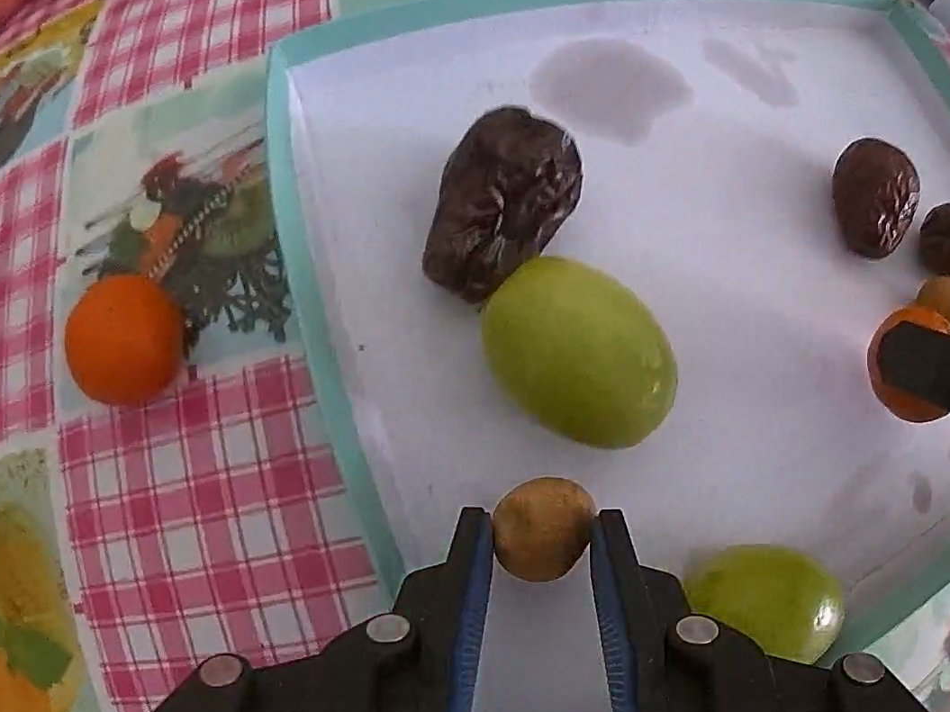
**To move the orange at (127, 327) onto the spot of the dark wrinkled fruit at (512, 176) by the shortest path, which way does it go in the image, right or left?
Options: left | right**
right

**If the small brown round fruit at (542, 518) were packed so it is in the same image column as the orange at (127, 327), would that mean pushing it left?
Options: yes | no**
yes

